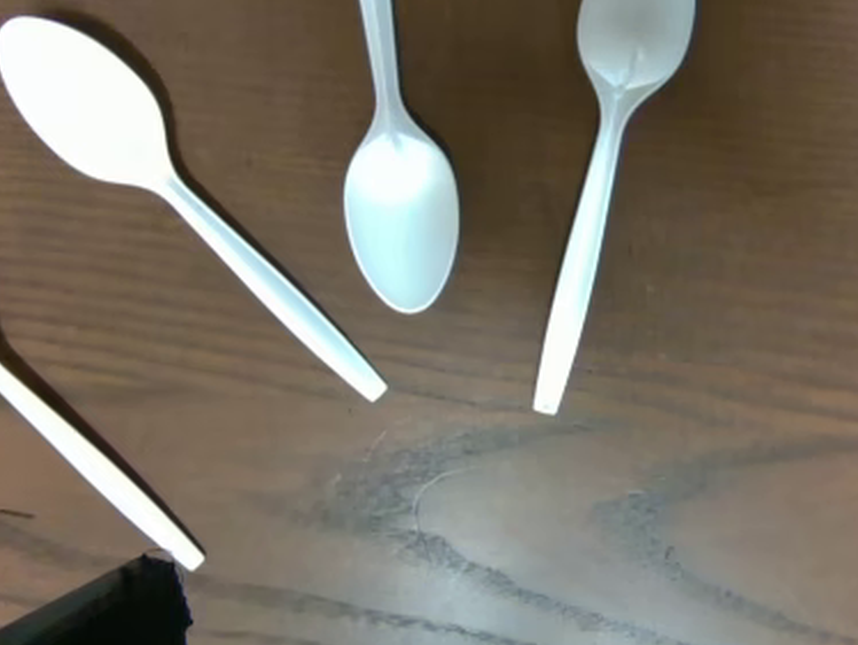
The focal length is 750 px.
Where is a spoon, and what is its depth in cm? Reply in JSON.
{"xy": [83, 97], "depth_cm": 24.5}
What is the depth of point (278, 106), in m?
0.252
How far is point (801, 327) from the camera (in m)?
0.252
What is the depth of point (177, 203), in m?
0.251
